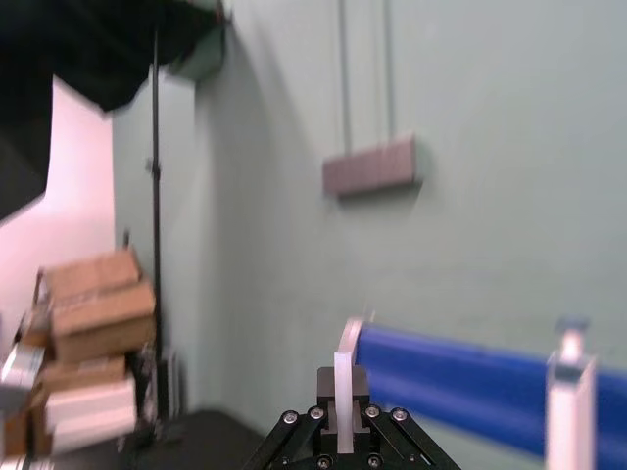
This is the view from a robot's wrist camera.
| nearest to cam (pixel (81,119)|pixel (266,259)) | Pixel (266,259). |
| nearest to cam (pixel (268,278)|pixel (44,232)) | Pixel (268,278). |
| nearest to cam (pixel (293,180)|pixel (77,129)) | Pixel (293,180). |
| depth at pixel (21,273) | 2.22m. |
